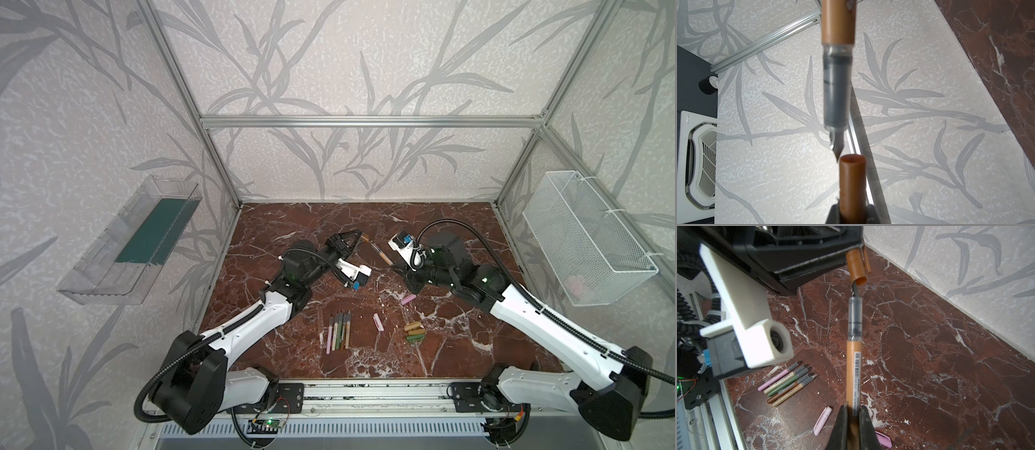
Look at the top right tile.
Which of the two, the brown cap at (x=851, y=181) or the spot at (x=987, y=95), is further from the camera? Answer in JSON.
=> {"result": "spot at (x=987, y=95)"}
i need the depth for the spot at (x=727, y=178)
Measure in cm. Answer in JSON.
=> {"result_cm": 66.8}
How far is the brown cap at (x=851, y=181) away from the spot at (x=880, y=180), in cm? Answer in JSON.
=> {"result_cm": 47.6}
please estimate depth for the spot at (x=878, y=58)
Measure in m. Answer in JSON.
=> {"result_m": 0.635}
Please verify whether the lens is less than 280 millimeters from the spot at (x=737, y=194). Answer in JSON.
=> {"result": false}
